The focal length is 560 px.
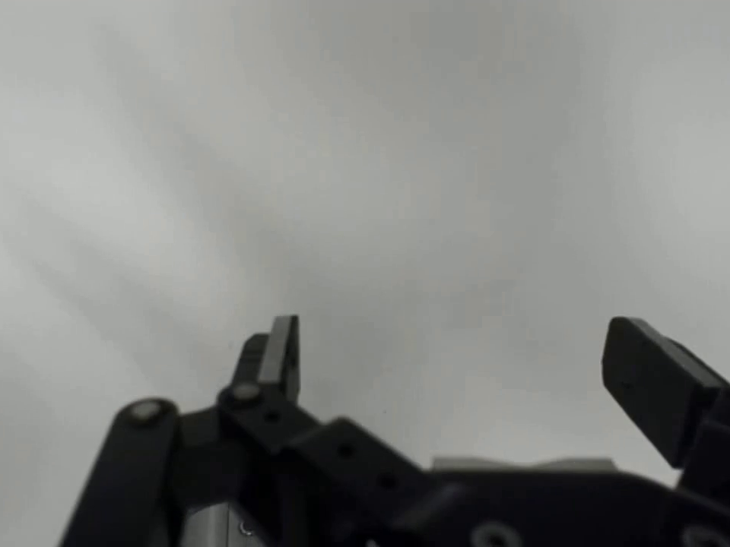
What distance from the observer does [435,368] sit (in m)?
0.32

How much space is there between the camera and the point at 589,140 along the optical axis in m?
0.29

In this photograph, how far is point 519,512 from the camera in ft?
0.28

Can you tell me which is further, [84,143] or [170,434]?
[84,143]

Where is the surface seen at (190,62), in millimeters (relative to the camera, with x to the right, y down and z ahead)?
(-78, -94, 247)

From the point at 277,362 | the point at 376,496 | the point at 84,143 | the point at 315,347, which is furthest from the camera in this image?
the point at 315,347

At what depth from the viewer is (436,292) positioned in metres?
0.30

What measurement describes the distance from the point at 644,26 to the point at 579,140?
0.191ft

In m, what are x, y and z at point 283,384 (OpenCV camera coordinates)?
(-0.019, 0.025, 0.126)

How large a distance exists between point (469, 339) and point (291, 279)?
0.348 ft

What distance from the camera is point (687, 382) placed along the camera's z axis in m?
0.13

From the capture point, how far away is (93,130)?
25.0 centimetres

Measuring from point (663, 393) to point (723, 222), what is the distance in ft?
0.73

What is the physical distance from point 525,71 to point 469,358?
0.15 metres

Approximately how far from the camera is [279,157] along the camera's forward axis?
0.873 feet

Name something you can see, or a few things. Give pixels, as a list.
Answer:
- toaster [207,526]

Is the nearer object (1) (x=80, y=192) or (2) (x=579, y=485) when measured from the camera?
(2) (x=579, y=485)

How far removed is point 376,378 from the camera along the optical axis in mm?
316
